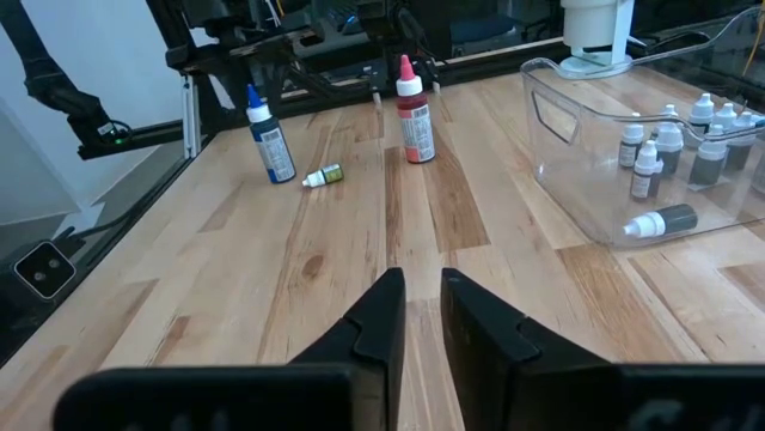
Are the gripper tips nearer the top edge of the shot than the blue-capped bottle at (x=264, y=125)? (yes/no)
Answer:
No.
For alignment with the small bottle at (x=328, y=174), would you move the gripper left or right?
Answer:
That's left.
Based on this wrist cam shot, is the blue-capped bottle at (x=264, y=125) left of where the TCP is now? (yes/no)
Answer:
Yes
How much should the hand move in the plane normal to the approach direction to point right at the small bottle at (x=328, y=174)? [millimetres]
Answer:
It's 79 mm to the left and 59 mm down.
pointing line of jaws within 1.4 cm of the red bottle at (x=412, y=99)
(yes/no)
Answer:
No
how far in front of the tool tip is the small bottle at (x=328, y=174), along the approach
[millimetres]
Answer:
The small bottle at (x=328, y=174) is 353 mm ahead.
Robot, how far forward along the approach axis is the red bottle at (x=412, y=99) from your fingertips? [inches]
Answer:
Approximately 13.8 in.
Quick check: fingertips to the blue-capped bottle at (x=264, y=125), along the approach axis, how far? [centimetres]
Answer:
Looks like 36.8 cm.
